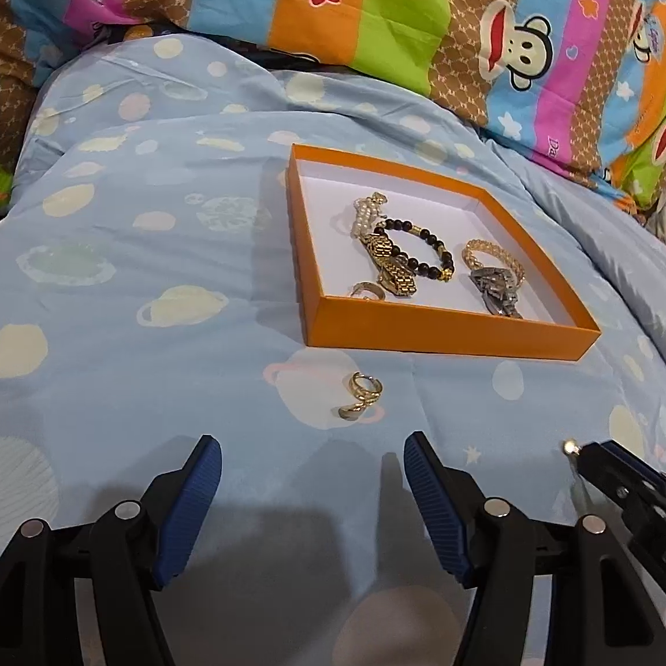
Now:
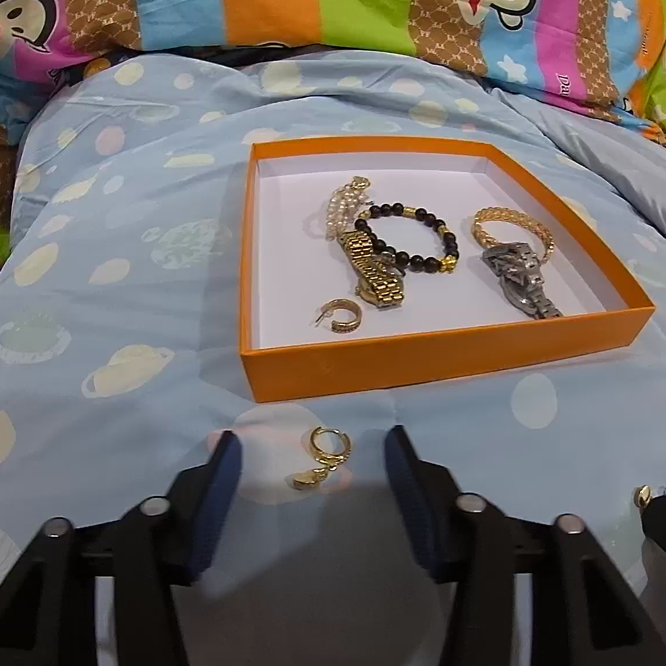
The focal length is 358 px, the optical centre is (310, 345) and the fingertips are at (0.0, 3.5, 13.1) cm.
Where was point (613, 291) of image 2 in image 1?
[569, 319]
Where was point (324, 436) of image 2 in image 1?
[361, 380]
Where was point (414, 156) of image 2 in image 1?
[421, 186]
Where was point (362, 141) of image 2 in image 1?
[383, 164]
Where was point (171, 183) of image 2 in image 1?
[208, 159]
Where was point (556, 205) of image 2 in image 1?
[532, 247]
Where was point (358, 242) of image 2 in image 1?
[382, 244]
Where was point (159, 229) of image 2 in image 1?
[202, 196]
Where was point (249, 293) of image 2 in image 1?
[308, 256]
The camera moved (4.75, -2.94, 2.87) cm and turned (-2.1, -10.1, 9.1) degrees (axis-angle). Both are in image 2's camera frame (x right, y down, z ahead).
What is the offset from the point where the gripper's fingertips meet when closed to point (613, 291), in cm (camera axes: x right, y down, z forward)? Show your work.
Same point in image 1: (569, 319)
Lens distortion: too large to triangulate
Depth by eye: about 15.1 cm
Right of the camera: about 17.8 cm
Down from the camera: about -3.2 cm
Offset = (right, down, depth) - fingertips = (17.8, -3.2, 15.1) - (0.0, 3.5, 13.1) = (17.8, -6.7, 2.0) cm
Between the fingers? no
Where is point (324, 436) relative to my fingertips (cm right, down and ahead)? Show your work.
Same point in image 1: (361, 380)
Lens distortion: small
Corrected for the turn = (361, 380) rotated by (2.1, 10.1, -9.1) degrees = (431, 354)
Parallax in x = 431 - 324 = 107 px
Pixels from centre = 431 - 310 = 121 px
Depth = (focal length * move right - pixels from centre * move ahead) / parallax = (358 * 4.75 - 121 * 2.87) / 107 = (1700.5 - 347.27) / 107 = 1353.23 / 107 = 12.6 cm
Right of the camera = (x - centre x) * depth / focal length = (324 - 310) * 12.6 / 358 = 0.5 cm
Down from the camera = (y - centre y) * depth / focal length = (436 - 345) * 12.6 / 358 = 3.2 cm
Offset = (right, down, depth) - fingertips = (0.5, 3.2, 12.6) - (0.0, 3.5, 13.1) = (0.5, -0.3, -0.5) cm
Between the fingers? yes
